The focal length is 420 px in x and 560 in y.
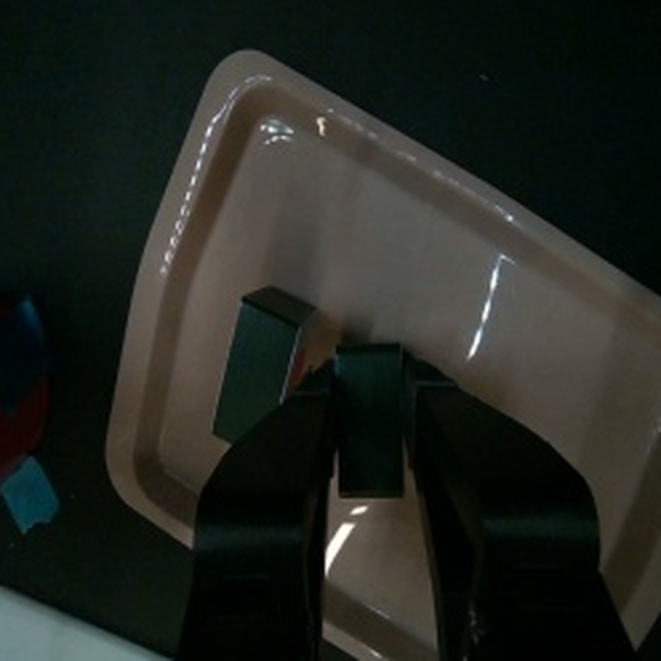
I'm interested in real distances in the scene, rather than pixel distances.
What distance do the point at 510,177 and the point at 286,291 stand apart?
0.092m

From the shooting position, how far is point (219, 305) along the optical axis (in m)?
0.169

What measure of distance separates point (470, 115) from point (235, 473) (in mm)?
131

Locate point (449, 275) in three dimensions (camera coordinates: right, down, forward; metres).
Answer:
(0.046, -0.016, 0.162)

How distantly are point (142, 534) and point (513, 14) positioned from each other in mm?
218

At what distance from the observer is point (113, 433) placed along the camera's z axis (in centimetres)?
17.2

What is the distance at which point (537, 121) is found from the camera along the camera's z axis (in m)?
0.154

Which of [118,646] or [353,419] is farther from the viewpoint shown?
[118,646]

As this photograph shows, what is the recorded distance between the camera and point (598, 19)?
149mm

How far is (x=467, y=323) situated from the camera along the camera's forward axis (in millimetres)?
163

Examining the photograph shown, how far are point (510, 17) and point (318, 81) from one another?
0.072 meters

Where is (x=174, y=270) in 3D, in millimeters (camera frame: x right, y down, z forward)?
(-61, -18, 163)

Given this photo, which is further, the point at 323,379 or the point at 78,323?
the point at 78,323

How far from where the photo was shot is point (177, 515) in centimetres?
17.4

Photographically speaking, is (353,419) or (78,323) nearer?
(353,419)

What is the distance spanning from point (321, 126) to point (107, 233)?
93mm

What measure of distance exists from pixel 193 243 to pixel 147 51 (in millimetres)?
58

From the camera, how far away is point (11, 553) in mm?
191

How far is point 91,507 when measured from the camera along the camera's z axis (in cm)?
18.5

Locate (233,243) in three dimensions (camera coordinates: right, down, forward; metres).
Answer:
(-0.039, -0.026, 0.166)

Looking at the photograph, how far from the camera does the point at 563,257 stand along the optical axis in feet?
0.501
